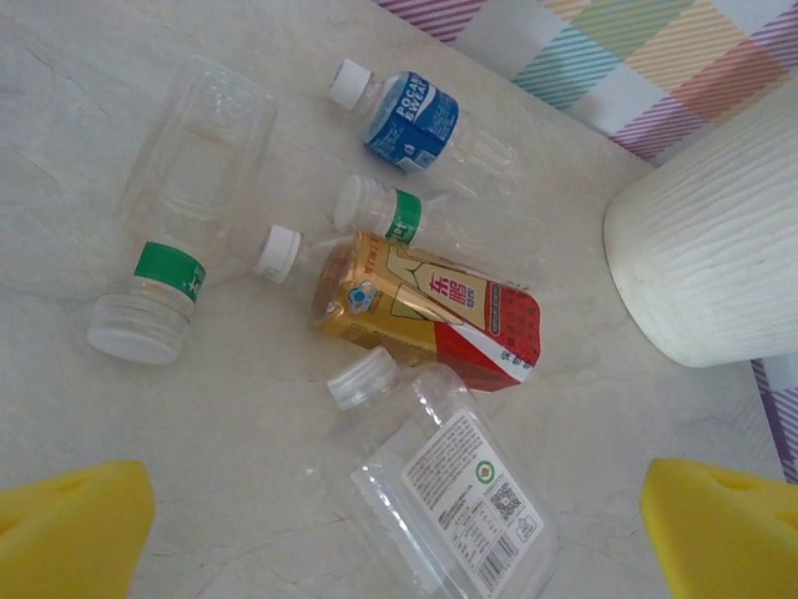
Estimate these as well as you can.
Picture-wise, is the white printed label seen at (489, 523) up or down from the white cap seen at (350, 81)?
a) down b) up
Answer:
a)
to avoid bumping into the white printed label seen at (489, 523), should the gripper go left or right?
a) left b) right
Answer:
a)
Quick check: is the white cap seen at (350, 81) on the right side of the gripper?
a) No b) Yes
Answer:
a)
